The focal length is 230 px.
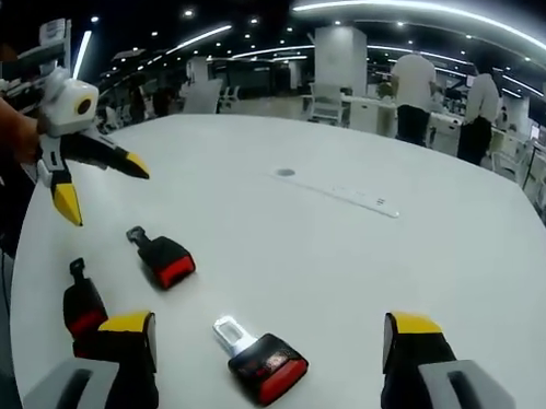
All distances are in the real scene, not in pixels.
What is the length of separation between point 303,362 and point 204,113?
171.8 centimetres

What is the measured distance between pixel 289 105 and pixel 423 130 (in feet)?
11.47

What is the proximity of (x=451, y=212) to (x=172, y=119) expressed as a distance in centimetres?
175.5

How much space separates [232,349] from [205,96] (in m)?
1.75

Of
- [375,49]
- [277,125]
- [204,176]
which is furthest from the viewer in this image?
[375,49]

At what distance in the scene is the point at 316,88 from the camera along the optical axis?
9.726 ft

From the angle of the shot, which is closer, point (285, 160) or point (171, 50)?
point (285, 160)

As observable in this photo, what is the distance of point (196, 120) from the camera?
1388mm

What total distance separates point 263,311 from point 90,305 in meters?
0.19

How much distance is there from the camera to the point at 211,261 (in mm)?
286

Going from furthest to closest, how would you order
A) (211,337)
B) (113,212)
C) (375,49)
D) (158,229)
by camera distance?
(375,49)
(113,212)
(158,229)
(211,337)

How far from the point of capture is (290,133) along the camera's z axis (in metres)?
0.93

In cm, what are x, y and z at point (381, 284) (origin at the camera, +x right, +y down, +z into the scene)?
(13.1, 9.4, 24.5)

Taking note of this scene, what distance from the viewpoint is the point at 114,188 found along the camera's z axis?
50.9cm

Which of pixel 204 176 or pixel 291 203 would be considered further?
pixel 204 176

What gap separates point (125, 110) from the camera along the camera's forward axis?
162.63 inches

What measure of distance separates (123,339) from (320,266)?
9.59 inches

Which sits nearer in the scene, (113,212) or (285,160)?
(113,212)

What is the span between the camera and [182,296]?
0.23 m

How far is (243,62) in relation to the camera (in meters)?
5.62

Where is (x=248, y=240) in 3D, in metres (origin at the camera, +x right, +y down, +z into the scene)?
(-0.034, 0.051, 0.327)

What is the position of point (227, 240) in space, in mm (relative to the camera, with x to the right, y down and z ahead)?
(-66, 51, 327)

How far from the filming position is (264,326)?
204 millimetres
